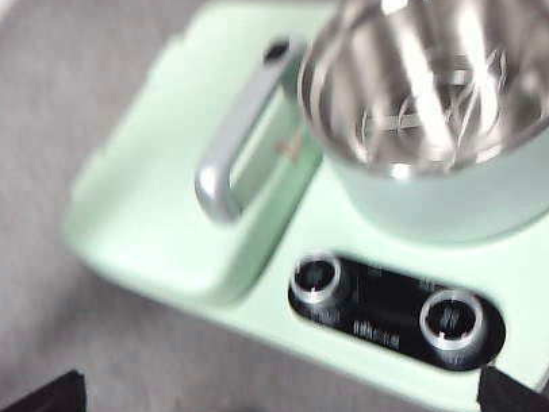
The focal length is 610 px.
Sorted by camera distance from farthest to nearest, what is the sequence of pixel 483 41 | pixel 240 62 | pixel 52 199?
pixel 52 199 → pixel 240 62 → pixel 483 41

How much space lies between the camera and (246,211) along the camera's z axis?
39.7 cm

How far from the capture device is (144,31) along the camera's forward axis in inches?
28.14

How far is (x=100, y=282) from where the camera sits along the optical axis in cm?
53.6

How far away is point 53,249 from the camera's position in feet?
1.911

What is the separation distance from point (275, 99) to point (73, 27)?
47.5 cm

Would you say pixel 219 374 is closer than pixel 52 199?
Yes

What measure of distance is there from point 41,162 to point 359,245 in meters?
0.412

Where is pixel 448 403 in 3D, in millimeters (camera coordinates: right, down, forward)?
(93, 105, 319)

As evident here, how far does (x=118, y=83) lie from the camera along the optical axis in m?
0.682

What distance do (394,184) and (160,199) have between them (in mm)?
184

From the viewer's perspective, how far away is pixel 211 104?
1.519ft

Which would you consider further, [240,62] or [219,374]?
[240,62]

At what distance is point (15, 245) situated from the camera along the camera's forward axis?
1.990 ft

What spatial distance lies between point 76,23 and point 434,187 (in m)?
0.622

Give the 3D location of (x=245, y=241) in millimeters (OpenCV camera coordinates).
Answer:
(-19, 23, 391)

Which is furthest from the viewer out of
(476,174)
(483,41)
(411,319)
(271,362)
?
(271,362)

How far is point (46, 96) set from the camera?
2.376 feet

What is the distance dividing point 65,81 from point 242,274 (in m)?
0.442

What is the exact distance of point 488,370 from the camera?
0.398 feet

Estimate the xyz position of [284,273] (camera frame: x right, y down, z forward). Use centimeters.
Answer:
(0.7, 4.5, 39.9)

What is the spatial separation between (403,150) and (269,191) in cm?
9.0

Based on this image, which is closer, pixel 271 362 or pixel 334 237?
pixel 334 237
